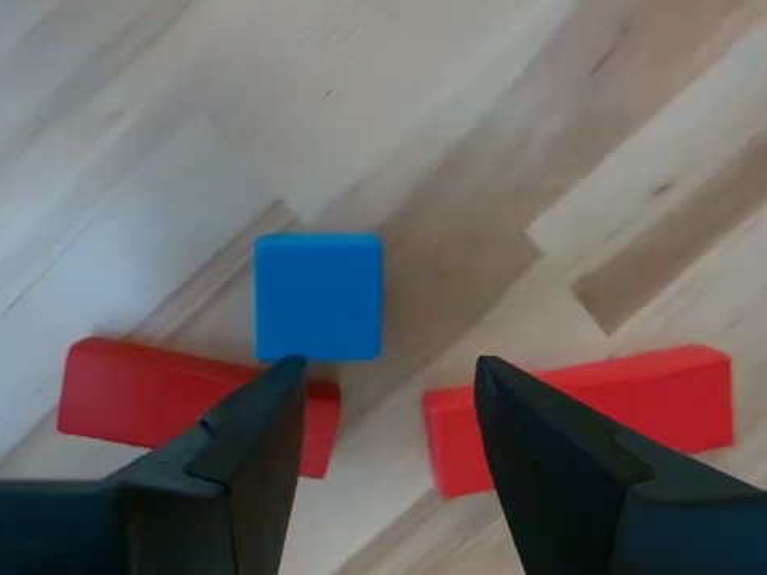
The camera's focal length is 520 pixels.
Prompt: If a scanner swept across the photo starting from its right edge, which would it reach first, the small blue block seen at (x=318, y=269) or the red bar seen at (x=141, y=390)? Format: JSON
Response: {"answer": "the small blue block"}

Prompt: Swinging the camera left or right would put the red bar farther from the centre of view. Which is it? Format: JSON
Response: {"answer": "right"}

